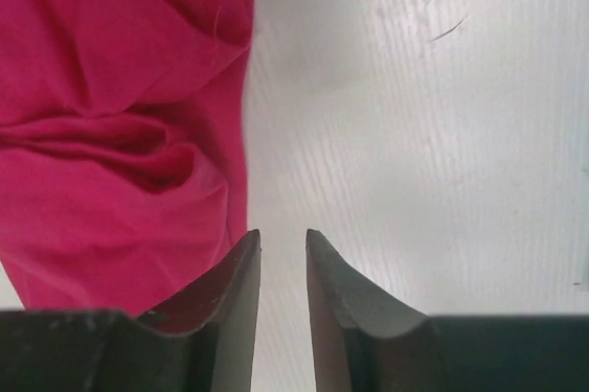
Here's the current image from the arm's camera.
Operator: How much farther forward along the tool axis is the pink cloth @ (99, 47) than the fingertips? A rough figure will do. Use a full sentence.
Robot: The axial distance from the jaws to the pink cloth @ (99, 47) is 8 cm.
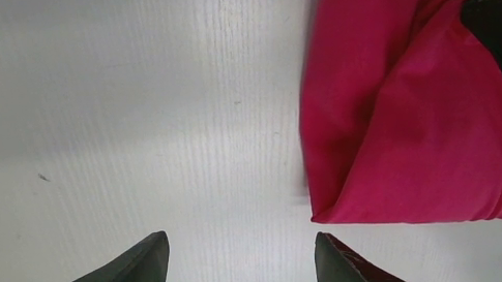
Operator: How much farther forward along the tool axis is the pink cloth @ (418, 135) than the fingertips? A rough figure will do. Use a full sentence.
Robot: The axial distance from the jaws to the pink cloth @ (418, 135) is 10 cm.
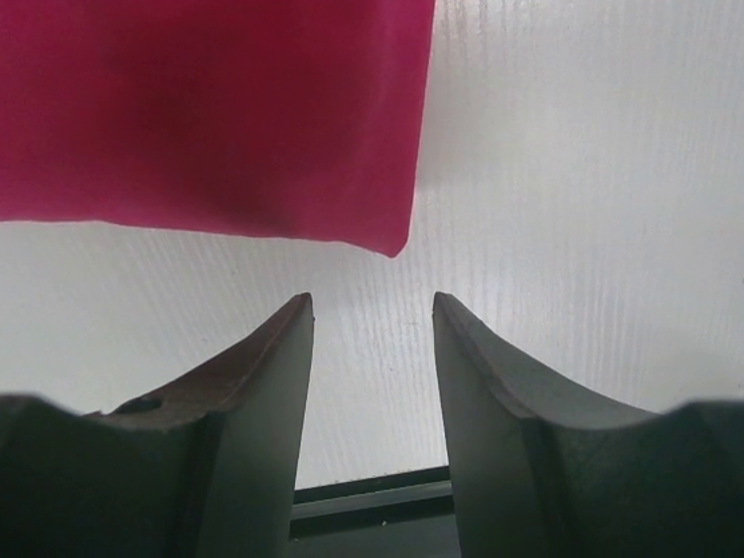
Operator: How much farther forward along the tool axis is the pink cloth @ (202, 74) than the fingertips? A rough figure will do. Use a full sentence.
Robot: The axial distance from the jaws to the pink cloth @ (202, 74) is 3 cm.
